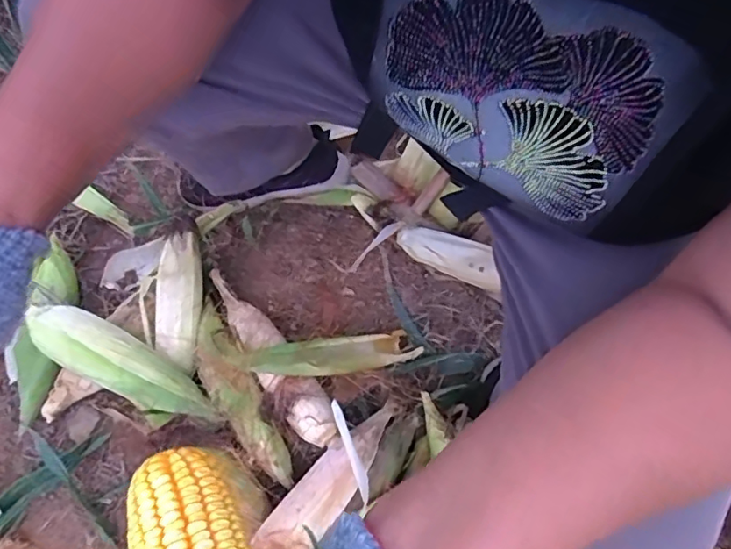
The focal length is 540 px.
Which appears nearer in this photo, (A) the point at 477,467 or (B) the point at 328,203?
(A) the point at 477,467

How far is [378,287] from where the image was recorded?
774 millimetres

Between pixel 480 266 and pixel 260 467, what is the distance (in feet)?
1.23

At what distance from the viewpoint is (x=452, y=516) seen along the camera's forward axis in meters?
0.23

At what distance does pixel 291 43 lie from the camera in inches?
17.06

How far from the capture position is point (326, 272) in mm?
776

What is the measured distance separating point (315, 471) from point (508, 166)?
1.470 ft

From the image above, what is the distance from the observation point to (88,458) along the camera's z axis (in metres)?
0.72

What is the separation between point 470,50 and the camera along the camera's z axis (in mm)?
280

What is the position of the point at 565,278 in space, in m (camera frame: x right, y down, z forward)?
(0.145, 0.003, 0.391)

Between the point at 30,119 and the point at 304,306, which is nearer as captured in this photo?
the point at 30,119

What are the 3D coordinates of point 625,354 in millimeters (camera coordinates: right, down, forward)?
(127, 39, 264)

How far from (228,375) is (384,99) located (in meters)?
0.44

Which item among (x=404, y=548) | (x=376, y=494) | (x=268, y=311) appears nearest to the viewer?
(x=404, y=548)

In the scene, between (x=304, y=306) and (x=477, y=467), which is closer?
(x=477, y=467)

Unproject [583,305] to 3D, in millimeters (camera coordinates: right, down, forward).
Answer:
(147, 21, 364)

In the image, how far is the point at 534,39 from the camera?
264 mm

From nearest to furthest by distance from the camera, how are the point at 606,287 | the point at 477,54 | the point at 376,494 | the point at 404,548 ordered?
the point at 404,548 < the point at 477,54 < the point at 606,287 < the point at 376,494

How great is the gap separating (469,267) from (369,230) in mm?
162

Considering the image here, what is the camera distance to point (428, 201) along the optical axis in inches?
30.23

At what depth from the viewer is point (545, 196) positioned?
33.4cm

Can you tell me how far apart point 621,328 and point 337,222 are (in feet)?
1.84

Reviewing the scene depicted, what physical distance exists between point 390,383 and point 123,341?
1.105 feet
